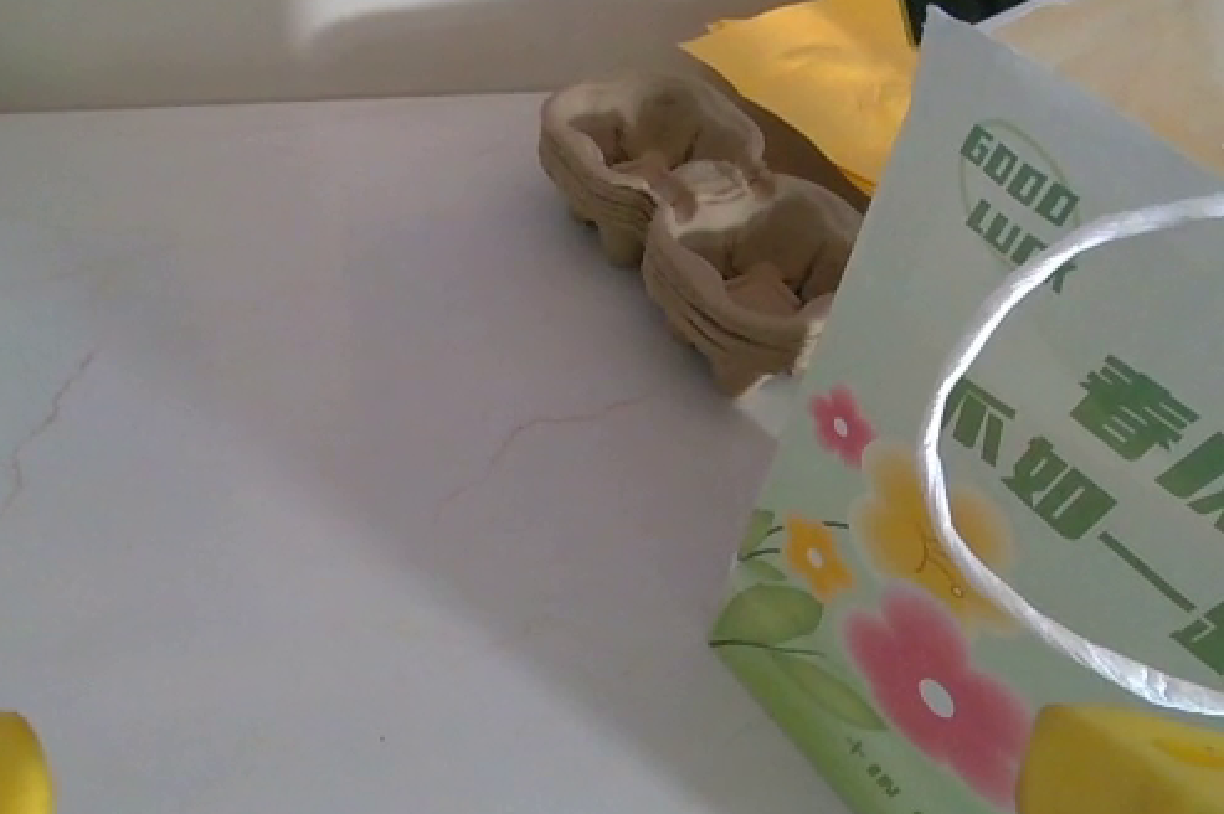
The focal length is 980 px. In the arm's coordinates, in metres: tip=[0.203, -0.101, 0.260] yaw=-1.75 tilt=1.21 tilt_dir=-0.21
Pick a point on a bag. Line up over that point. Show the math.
Bag: at (1061, 524)
Spot straight below the gripper: below the image
Gap right in the image ≈ 0.123 m
Gap up in the image ≈ 0.087 m
Image right, in the arm's axes = (cos(yaw), sin(yaw)) = (cos(-1.75), sin(-1.75)) = (-0.178, -0.984)
Image up, in the arm's axes = (-sin(yaw), cos(yaw)) = (0.984, -0.178)
Move = gap right × image right + gap up × image up = 0.123 × (-0.178, -0.984) + 0.087 × (0.984, -0.178) = (0.064, -0.137) m
Goal = tip + move = (0.203, -0.101) + (0.064, -0.137) = (0.267, -0.238) m
Distance to move = √(0.064² + (-0.137)²) = 0.151 m
Lined up to begin with (within 0.02 m)? 0.151 ≥ 0.02, so no
